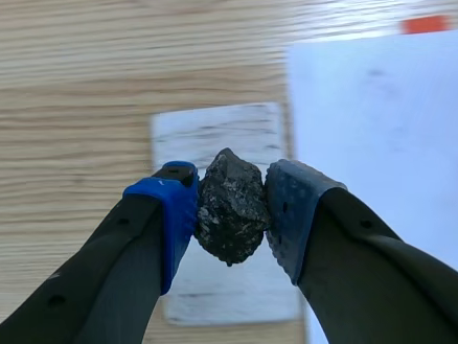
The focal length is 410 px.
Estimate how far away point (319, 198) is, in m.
0.11
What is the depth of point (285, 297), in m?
0.18
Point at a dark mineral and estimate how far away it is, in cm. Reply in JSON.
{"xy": [233, 218], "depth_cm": 12.9}
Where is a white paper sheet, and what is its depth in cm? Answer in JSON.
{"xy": [415, 119], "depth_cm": 19.2}
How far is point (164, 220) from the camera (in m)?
0.11
